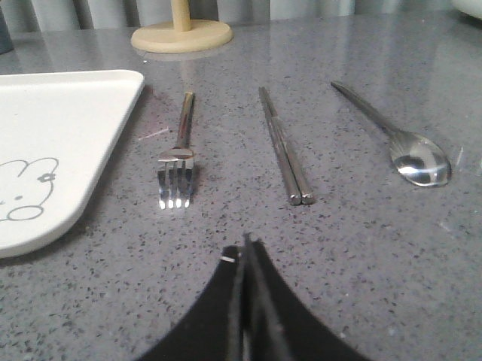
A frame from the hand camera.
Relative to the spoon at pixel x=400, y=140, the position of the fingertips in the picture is lower.
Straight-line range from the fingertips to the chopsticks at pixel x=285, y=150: 6.4 inches.
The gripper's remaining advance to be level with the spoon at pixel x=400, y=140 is 6.5 inches.
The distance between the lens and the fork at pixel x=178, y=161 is 9.5 inches.
